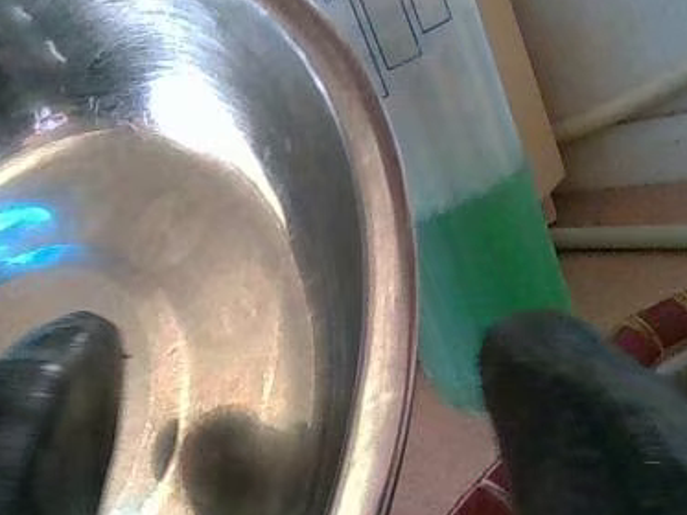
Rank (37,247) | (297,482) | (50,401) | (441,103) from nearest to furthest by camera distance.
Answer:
(50,401)
(297,482)
(37,247)
(441,103)

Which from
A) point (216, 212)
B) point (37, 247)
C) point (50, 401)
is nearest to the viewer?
point (50, 401)

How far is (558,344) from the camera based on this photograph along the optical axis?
8.9 cm

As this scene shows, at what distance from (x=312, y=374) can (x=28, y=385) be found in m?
0.049

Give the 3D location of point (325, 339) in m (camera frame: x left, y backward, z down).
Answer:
(0.003, -0.112, 0.012)

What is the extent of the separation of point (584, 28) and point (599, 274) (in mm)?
124

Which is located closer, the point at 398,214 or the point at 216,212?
the point at 398,214

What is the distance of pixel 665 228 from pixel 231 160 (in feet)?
0.816

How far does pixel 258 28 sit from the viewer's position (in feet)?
0.384

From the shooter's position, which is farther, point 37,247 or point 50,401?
point 37,247

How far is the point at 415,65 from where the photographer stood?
0.756ft

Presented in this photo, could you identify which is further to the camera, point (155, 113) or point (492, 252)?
point (492, 252)

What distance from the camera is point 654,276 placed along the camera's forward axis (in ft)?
1.053

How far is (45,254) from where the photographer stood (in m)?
0.159

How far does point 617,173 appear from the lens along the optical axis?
400 millimetres

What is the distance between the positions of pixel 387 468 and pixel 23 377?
0.038 metres

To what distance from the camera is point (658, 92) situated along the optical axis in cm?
36.4

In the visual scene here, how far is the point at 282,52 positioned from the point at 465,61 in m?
0.134

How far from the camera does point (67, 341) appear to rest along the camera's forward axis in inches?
3.39

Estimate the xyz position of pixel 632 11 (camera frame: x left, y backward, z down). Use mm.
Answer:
(-128, -362, -110)

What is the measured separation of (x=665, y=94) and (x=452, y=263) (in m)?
0.173

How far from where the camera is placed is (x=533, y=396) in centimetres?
8.5

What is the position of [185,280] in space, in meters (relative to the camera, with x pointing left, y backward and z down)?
(0.030, -0.137, 0.004)
